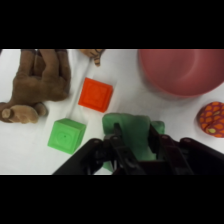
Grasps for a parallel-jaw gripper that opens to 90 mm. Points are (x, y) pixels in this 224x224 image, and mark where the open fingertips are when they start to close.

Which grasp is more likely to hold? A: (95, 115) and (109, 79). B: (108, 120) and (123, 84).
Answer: A

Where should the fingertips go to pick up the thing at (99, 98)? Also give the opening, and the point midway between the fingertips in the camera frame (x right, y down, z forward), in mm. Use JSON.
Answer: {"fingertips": [[80, 90], [114, 101]], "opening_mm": 79, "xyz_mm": [-34, -39, 270]}

